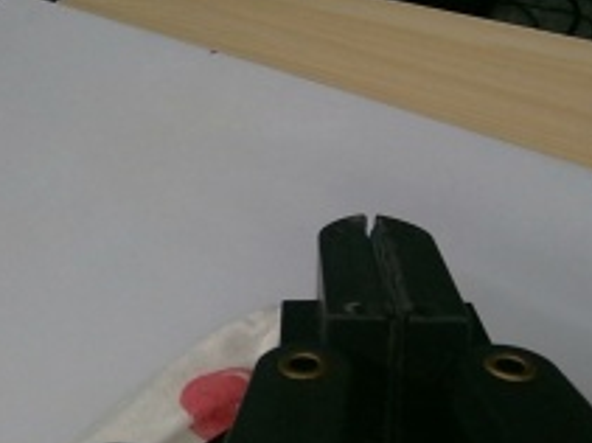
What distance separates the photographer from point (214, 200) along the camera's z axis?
254 millimetres

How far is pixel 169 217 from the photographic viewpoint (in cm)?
25.3

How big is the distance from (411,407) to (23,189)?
257 millimetres

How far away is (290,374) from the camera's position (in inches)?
2.82

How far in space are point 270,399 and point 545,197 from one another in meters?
0.177

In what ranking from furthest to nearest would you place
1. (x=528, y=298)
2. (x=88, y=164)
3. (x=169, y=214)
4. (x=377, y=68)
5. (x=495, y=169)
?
1. (x=377, y=68)
2. (x=88, y=164)
3. (x=169, y=214)
4. (x=495, y=169)
5. (x=528, y=298)

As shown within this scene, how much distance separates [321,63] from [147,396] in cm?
20.7

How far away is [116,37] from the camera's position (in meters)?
0.359

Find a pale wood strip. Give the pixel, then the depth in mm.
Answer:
[556,65], 289 mm

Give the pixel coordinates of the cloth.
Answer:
(206, 396)

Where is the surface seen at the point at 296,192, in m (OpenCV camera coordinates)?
(0.000, -0.012, 0.245)

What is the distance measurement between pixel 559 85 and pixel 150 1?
281 millimetres

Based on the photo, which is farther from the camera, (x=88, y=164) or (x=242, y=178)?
(x=88, y=164)

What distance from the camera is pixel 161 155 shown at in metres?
0.280

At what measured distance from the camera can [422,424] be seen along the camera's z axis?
79mm

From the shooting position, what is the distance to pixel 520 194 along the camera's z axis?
21.8 centimetres

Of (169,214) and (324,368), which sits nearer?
(324,368)

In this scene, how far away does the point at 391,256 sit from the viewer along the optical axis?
94mm

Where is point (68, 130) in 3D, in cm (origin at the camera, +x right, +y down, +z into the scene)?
(-11.5, -4.6, 31.1)
